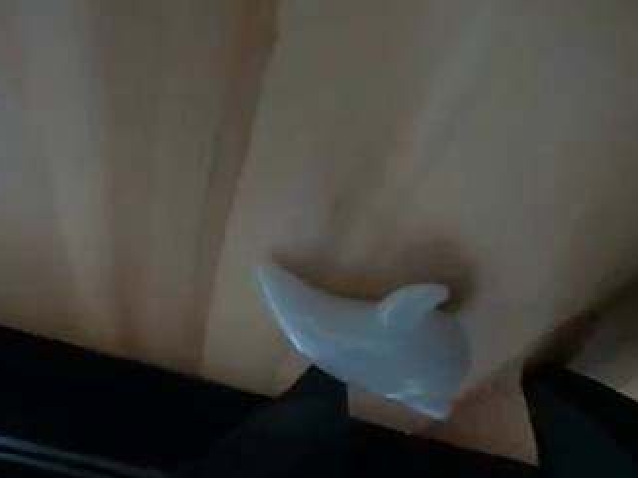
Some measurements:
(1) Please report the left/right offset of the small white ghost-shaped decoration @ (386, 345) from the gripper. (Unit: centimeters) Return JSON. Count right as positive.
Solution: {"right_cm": -1.2}
